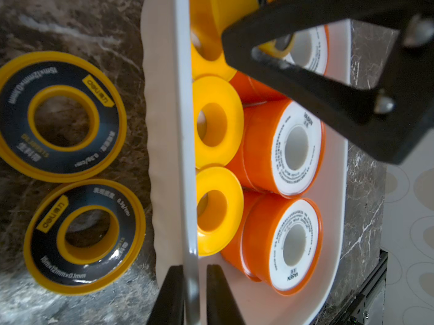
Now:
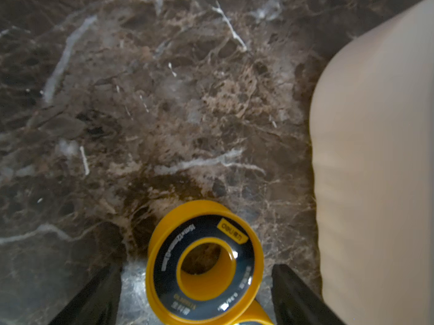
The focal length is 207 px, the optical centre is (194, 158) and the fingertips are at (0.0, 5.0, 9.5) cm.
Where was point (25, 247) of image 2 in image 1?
out of view
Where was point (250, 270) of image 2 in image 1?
[114, 135]
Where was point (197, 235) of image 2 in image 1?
[59, 80]
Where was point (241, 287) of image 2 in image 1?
[103, 149]
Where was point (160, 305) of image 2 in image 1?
[2, 142]
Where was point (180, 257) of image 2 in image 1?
[35, 95]
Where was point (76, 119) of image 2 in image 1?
out of view
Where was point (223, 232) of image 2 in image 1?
[88, 88]
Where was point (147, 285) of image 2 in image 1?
out of view
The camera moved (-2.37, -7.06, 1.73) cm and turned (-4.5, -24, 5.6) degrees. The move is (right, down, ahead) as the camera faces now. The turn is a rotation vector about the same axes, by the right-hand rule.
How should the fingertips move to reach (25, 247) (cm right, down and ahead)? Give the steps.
Same point in image 1: out of view, so can't triangulate
Depth ≈ 9.3 cm
Right of the camera ≈ -7.6 cm
Down from the camera ≈ 3.8 cm
Offset = (right, down, depth) - fingertips = (-7.6, 3.8, 9.3) - (0.0, 5.0, 9.5) = (-7.6, -1.2, -0.2) cm
Would the fingertips close on that exact spot? no
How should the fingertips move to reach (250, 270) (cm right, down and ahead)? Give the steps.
Same point in image 1: (114, 135)
Lens distortion: small
With the camera's turn undone = (114, 135) rotated by (4.5, 24, -5.6) degrees = (201, 124)
Shift in y = 124 - 270 = -146 px
Pixels from centre = 124 - 158 = -34 px
Depth = (focal length * move down - pixels from centre * move ahead) / shift = (207 * (-7.06) - (-34) * 1.73) / (-146) = (-1461.42 - (-58.82)) / (-146) = -1402.6 / (-146) = 9.6 cm
Right of the camera ≈ 2.6 cm
Down from the camera ≈ 4.9 cm
Offset = (right, down, depth) - fingertips = (2.6, 4.9, 9.6) - (0.0, 5.0, 9.5) = (2.6, -0.1, 0.1) cm
Would the fingertips close on that exact spot? maybe
